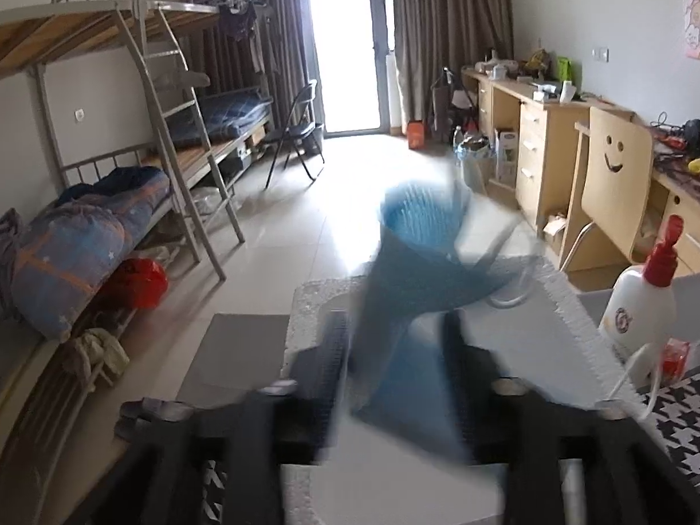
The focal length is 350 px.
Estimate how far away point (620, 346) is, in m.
0.23
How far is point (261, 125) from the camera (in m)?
2.92
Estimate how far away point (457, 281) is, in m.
0.10
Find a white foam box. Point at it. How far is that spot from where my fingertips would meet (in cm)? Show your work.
Where the fingertips would meet: pixel (391, 320), depth ~ 13.1 cm
White foam box: pixel (505, 149), depth ~ 223.7 cm
Ahead = object depth - fingertip depth = 223.7 - 13.1 = 210.6 cm
Right of the fingertips ~ 76.2 cm
Down from the fingertips ~ -56.5 cm
Distance = sqrt(ahead**2 + right**2 + down**2) = sqrt(210.6**2 + 76.2**2 + (-56.5)**2) = 231.0 cm
